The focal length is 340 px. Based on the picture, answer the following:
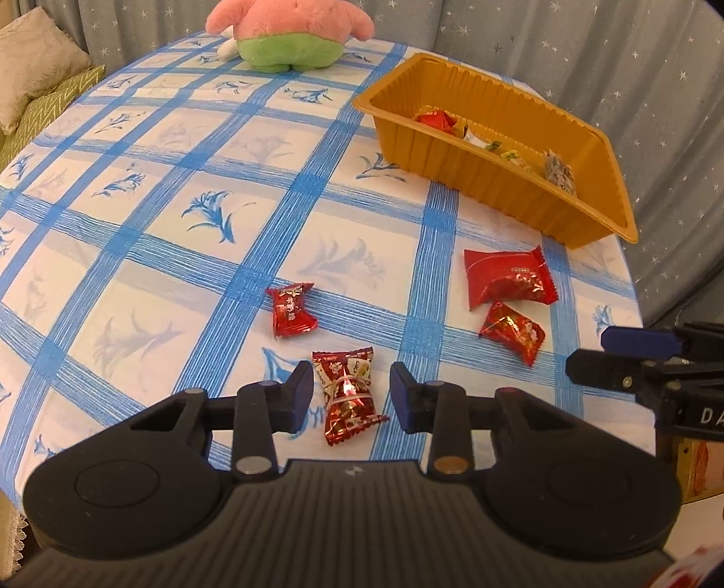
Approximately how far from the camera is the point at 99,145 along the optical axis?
0.294m

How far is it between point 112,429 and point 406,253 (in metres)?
0.221

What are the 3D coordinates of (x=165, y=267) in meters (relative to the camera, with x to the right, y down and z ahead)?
(-0.135, -0.013, 0.217)

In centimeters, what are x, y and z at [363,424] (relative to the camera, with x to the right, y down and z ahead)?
(0.5, 7.1, 16.5)

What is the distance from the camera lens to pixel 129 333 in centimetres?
18.5

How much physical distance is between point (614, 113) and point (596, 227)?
70.2 centimetres

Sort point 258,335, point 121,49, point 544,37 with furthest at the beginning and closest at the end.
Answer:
point 121,49 > point 544,37 > point 258,335

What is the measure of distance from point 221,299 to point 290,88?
32.3cm

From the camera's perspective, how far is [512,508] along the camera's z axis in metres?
0.045

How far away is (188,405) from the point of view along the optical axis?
8.0 cm

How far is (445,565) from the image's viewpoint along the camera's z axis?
0.117 ft

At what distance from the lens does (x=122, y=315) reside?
0.626 feet

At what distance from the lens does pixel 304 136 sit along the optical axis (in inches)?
12.76

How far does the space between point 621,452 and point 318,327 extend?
0.177 m

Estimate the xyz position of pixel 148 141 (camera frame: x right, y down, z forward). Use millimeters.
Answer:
(-228, -161, 301)

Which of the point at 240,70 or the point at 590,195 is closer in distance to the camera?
the point at 590,195

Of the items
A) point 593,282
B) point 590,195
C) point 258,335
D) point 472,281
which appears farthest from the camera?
point 590,195

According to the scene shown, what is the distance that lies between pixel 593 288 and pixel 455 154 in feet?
0.580

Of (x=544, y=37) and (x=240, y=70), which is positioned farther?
(x=544, y=37)

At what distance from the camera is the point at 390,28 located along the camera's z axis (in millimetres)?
568

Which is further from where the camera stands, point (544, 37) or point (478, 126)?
point (544, 37)

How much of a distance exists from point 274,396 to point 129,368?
0.459ft

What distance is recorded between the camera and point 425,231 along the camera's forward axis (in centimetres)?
26.6
